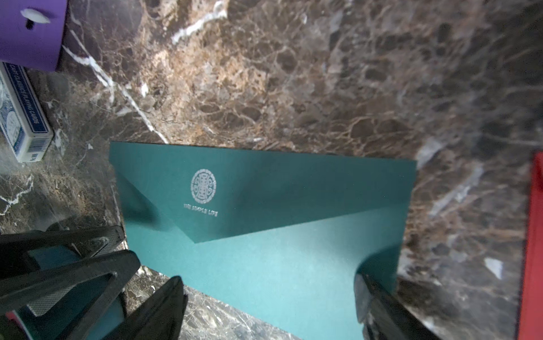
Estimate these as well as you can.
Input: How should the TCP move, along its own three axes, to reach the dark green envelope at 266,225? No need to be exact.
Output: left: 0 in, up: 1 in and forward: 1 in
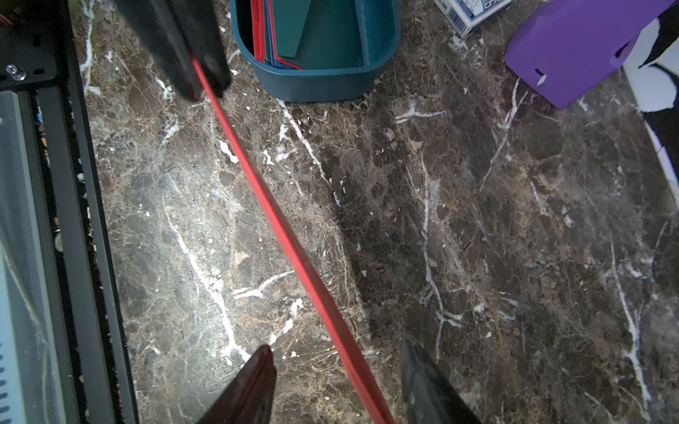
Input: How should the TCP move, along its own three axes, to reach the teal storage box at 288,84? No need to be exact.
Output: left: 2 in, up: 4 in and forward: 8 in
